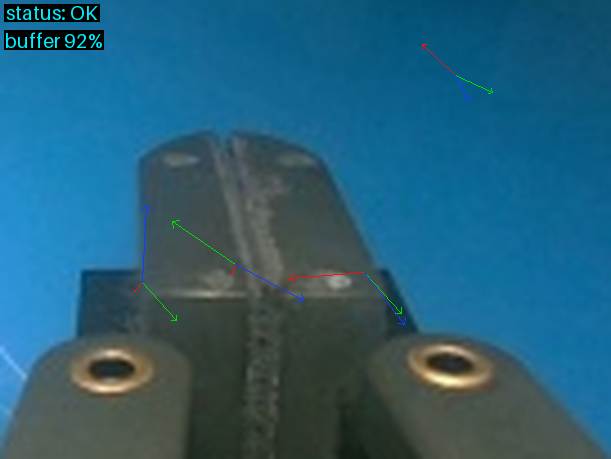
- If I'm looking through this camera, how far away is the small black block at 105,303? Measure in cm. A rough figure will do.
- around 9 centimetres
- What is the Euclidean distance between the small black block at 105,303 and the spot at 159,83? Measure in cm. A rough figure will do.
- around 4 centimetres
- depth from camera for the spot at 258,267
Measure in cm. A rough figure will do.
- around 8 centimetres
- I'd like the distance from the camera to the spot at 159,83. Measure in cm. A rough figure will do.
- around 13 centimetres
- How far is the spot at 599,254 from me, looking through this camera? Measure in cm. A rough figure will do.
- around 12 centimetres
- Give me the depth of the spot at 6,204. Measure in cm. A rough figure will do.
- around 12 centimetres
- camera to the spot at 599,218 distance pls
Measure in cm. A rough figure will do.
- around 13 centimetres
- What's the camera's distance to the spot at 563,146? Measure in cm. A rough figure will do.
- around 13 centimetres
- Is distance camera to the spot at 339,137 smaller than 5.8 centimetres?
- nope
